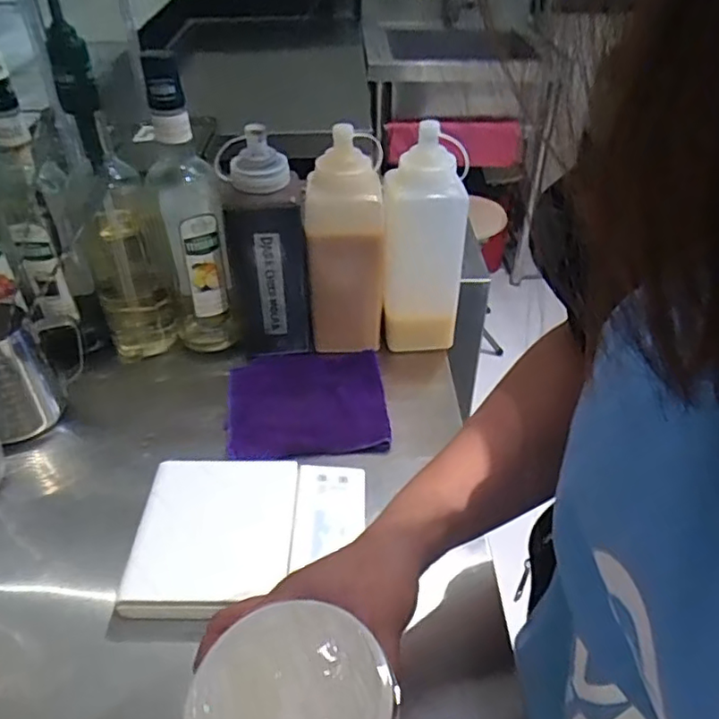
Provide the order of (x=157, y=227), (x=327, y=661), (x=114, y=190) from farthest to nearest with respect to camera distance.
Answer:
(x=157, y=227) → (x=114, y=190) → (x=327, y=661)

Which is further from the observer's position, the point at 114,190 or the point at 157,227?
the point at 157,227

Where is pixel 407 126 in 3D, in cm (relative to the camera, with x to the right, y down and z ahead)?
(16.4, -79.7, 207.8)

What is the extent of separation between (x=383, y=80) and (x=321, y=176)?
163.4 cm

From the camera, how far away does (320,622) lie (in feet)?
0.983

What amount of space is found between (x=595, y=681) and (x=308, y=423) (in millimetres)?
383

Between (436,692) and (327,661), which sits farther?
(436,692)

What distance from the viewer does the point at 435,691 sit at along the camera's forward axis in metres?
0.527

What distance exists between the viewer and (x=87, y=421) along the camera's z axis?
0.646 m

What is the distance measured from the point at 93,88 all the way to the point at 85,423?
332 millimetres

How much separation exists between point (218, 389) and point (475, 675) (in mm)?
404

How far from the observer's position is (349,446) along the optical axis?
0.585m

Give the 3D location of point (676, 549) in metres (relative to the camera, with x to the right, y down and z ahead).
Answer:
(0.102, 0.061, 0.195)

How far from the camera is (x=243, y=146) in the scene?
590mm

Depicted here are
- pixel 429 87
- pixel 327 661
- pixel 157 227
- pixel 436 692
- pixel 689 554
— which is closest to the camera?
pixel 689 554

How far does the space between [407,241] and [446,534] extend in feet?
1.092

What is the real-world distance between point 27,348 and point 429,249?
0.401m

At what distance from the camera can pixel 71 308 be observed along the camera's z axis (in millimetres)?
656

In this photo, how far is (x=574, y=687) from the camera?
0.864ft

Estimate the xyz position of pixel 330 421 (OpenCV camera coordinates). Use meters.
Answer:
(-0.029, 0.062, 0.603)

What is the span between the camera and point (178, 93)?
0.556m

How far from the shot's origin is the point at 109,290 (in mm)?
714

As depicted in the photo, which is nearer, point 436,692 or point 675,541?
point 675,541
